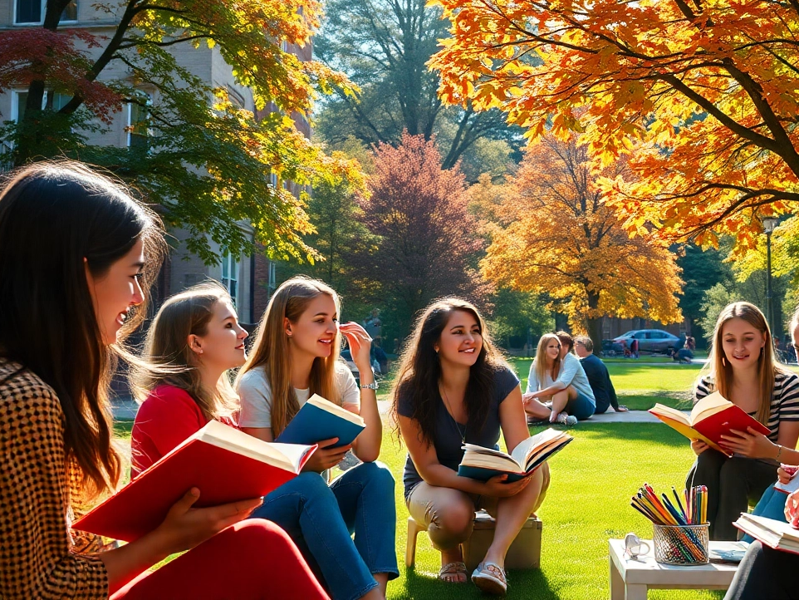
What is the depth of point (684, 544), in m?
3.225
